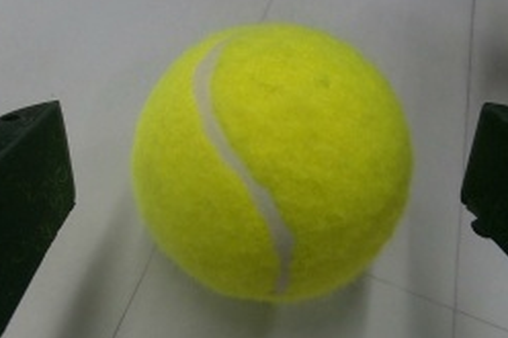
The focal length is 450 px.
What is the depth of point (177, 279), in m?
0.126
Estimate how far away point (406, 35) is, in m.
0.206
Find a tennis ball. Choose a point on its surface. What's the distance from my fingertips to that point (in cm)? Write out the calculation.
Where the fingertips would meet: pixel (258, 142), depth ~ 10.8 cm
Tennis ball: pixel (271, 156), depth ~ 8.0 cm
Ahead = object depth - fingertip depth = 8.0 - 10.8 = -2.8 cm
Right of the fingertips ~ 0.1 cm
Down from the fingertips ~ 0.4 cm
Distance = sqrt(ahead**2 + right**2 + down**2) = sqrt((-2.8)**2 + 0.1**2 + 0.4**2) = 2.8 cm
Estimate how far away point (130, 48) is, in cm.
16.8
